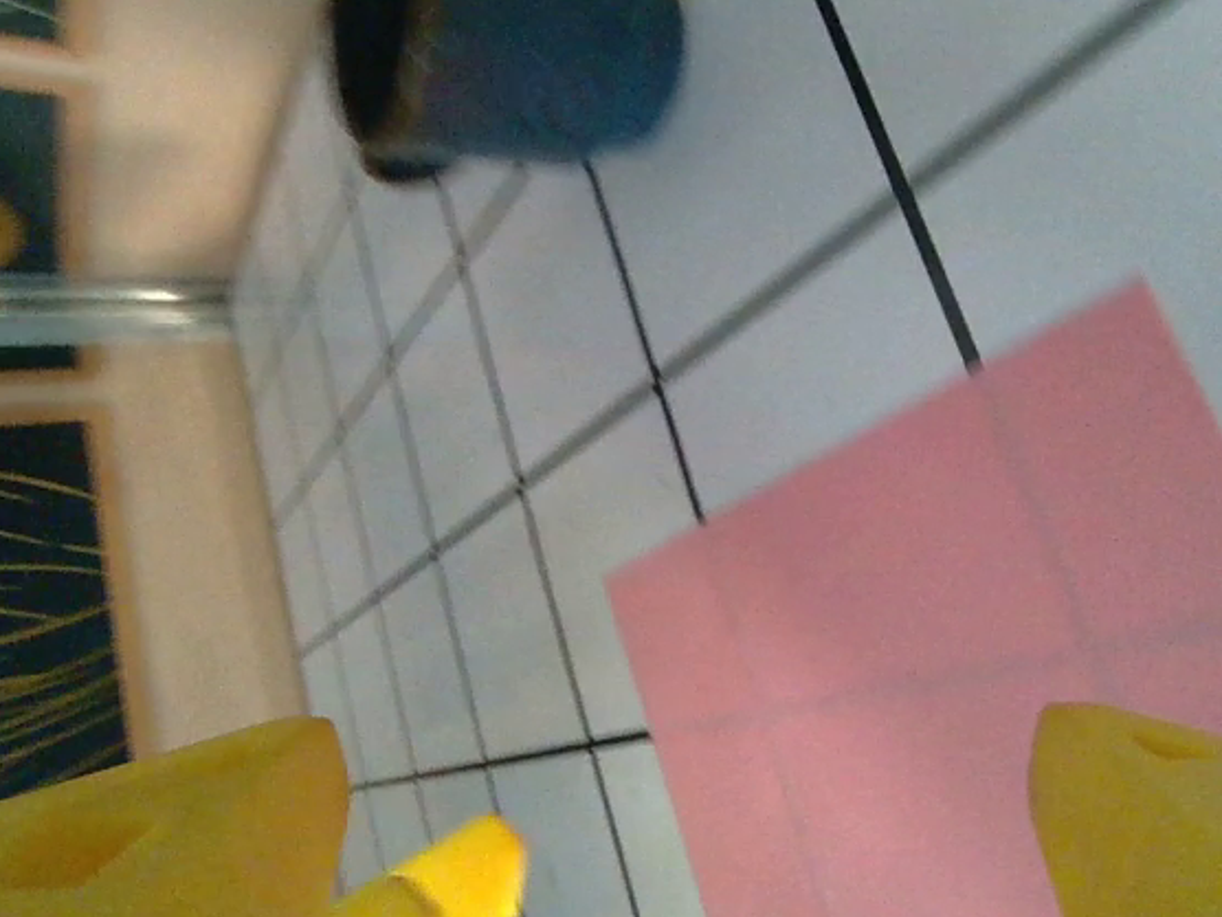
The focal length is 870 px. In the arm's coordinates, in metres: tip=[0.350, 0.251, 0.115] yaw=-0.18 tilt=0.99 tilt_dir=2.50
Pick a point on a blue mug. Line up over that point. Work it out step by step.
Blue mug: pixel (508, 34)
Where the gripper would land: (1148, 593)
Offset right in the picture ≈ -0.113 m
Offset up in the picture ≈ 0.120 m
Picture right, in the arm's axes = (cos(yaw), sin(yaw)) = (cos(-0.18), sin(-0.18)) = (0.984, -0.179)
Picture up, in the arm's axes = (-sin(yaw), cos(yaw)) = (0.179, 0.984)
Move = offset right * picture right + offset up * picture up = -0.113 * (0.984, -0.179) + 0.120 * (0.179, 0.984) = (-0.090, 0.138) m
New position = tip + move = (0.350, 0.251) + (-0.090, 0.138) = (0.260, 0.389) m
Distance to move = sqrt((-0.090)^2 + 0.138^2) = 0.165 m
Lined up before the move (within 0.02 m)? 0.165 >= 0.02, so no
